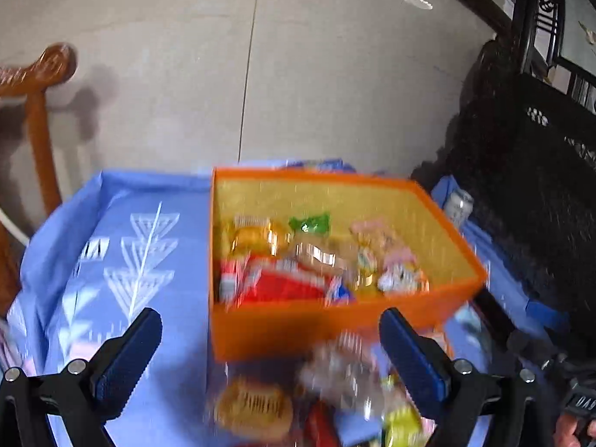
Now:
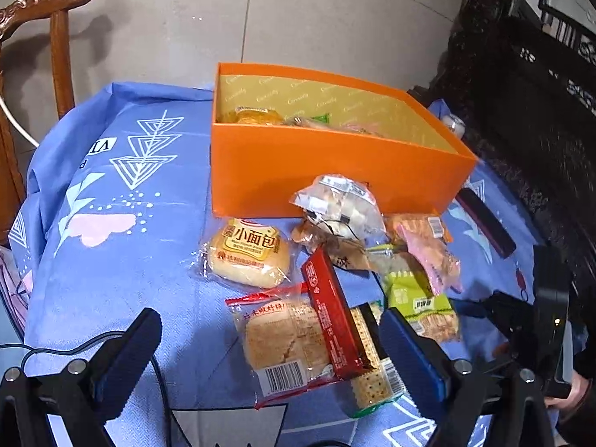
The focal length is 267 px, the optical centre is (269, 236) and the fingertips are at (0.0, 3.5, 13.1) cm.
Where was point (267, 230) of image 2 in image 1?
[271, 394]
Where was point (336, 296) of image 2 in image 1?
out of view
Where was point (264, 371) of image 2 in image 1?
out of view
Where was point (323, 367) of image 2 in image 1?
out of view
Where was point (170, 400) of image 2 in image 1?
out of view
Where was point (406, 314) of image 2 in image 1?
out of view
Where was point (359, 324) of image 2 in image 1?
out of view
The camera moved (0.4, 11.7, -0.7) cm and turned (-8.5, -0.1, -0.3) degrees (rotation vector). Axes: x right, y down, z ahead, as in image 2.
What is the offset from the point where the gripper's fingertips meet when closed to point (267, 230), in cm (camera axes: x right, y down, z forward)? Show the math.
Same point in image 1: (271, 394)
Lens distortion: too large to triangulate
Estimated depth ≈ 24.1 cm
Right of the camera = (x - centre x) × depth / focal length = (267 - 269) × 24.1 / 267 = -0.2 cm
Down from the camera = (y - centre y) × depth / focal length = (230 - 236) × 24.1 / 267 = -0.5 cm
From the fingertips = (right, down, depth) - fingertips = (-0.2, -0.5, 24.1) - (0.0, 3.5, 13.1) = (-0.2, -4.0, 11.0) cm
Would closing now pinch that exact spot? no
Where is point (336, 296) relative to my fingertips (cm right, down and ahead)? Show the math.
Same point in image 1: out of view, so can't triangulate
Estimated depth ≈ 21.0 cm
Right of the camera ≈ 5.4 cm
Down from the camera ≈ 4.9 cm
From the fingertips = (right, down, depth) - fingertips = (5.4, 4.9, 21.0) - (0.0, 3.5, 13.1) = (5.4, 1.4, 7.9) cm
Would closing now pinch that exact spot? no
